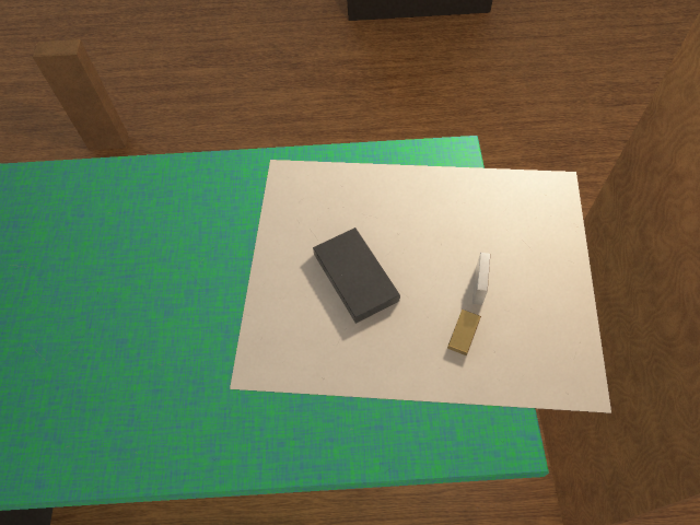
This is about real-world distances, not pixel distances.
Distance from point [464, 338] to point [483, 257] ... 12cm
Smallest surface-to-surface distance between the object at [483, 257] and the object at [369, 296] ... 11cm
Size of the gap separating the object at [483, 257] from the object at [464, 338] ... 2cm
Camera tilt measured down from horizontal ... 60 degrees
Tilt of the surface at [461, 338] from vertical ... 90 degrees
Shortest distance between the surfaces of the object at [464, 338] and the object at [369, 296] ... 9cm
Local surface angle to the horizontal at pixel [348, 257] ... 0 degrees
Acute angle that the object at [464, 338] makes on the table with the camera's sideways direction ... 66 degrees
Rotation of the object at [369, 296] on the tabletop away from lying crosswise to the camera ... 61 degrees
